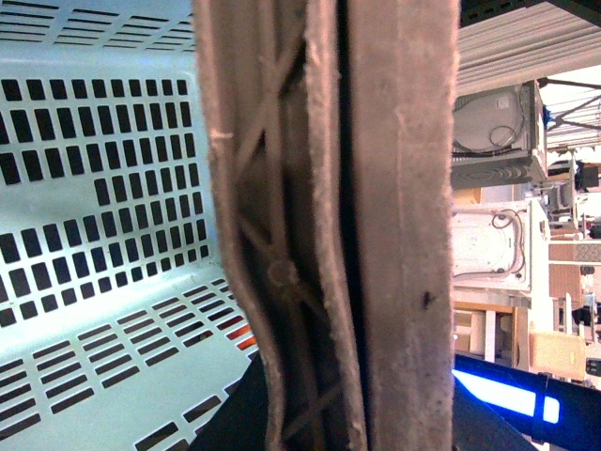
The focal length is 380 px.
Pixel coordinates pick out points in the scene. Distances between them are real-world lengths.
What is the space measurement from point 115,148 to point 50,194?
34 mm

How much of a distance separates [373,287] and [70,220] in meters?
0.158

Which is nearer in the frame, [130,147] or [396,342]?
[396,342]

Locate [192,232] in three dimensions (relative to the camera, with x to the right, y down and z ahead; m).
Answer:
(-0.058, 0.001, 0.202)

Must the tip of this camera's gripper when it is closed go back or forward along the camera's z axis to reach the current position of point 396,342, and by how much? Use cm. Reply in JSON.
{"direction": "back", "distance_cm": 5.1}

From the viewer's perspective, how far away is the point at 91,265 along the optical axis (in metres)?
0.176

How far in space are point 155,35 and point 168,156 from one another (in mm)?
69

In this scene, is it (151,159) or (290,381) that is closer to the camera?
(290,381)

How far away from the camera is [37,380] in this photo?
213mm

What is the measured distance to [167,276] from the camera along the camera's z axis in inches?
7.75

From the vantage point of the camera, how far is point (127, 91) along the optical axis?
0.183m

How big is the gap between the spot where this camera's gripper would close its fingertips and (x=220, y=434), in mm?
51

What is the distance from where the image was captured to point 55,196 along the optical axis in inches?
6.19

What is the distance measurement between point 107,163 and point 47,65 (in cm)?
5.9

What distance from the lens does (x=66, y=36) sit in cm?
18.6

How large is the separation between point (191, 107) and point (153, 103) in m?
0.019

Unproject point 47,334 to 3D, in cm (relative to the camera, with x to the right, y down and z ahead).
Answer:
(-13.5, 5.5, 19.8)

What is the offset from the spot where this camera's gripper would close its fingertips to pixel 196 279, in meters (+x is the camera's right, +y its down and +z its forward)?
(-0.065, 0.006, 0.103)

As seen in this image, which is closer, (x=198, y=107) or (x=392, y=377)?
(x=392, y=377)

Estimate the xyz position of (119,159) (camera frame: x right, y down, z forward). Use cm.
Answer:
(-8.4, -3.3, 17.3)

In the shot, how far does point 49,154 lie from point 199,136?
0.069 meters

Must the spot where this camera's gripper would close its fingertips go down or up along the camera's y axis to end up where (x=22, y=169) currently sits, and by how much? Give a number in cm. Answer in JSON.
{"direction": "up", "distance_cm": 4.6}

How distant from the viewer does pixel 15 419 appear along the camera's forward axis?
0.207 m

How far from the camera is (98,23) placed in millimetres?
191

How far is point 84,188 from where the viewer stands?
0.164 m
